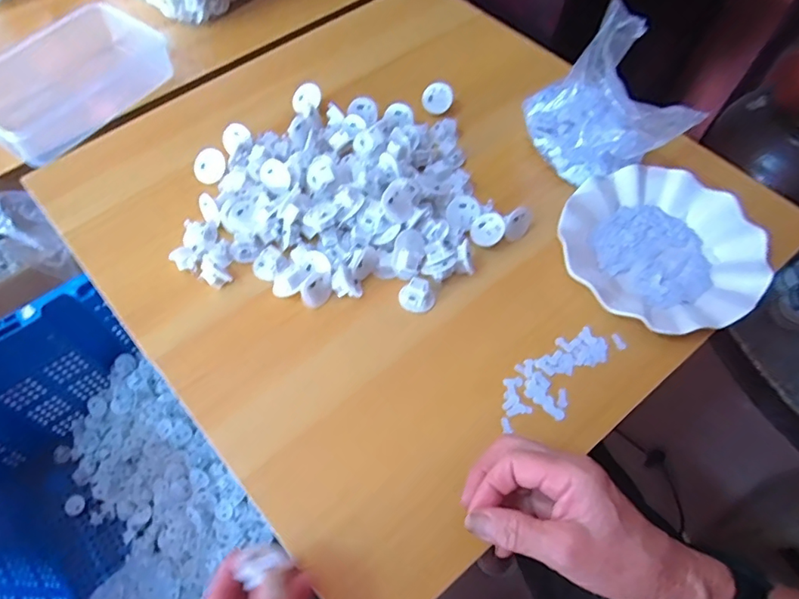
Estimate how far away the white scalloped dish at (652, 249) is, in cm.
47.7
